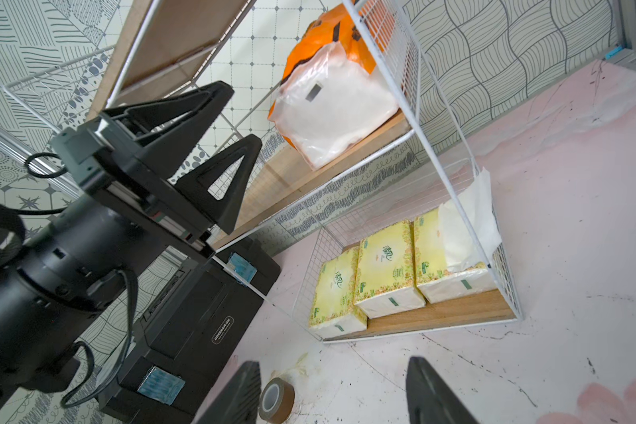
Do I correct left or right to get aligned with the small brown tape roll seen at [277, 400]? Left
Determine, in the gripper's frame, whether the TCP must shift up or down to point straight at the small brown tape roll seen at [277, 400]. Down
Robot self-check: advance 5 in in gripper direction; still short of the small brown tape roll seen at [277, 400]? Yes
